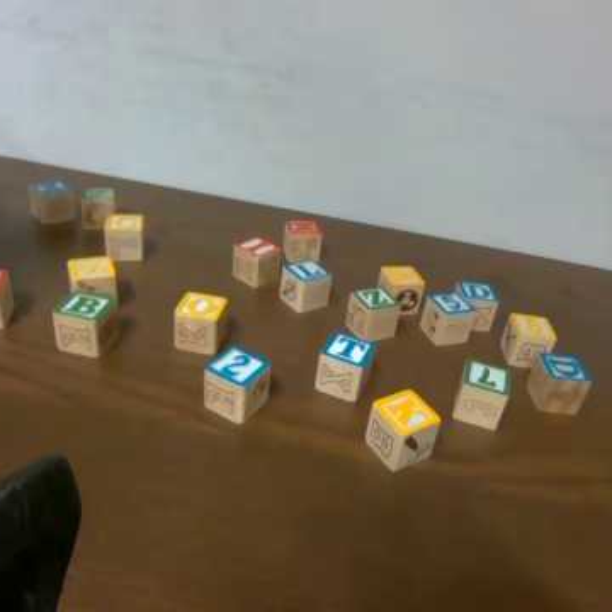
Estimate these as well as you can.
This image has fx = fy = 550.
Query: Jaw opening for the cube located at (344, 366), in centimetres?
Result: 3.3cm
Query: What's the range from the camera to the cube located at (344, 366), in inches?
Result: 13.8in
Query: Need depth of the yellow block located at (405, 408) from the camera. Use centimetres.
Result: 31.5cm
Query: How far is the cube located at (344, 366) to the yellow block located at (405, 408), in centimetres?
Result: 5.3cm
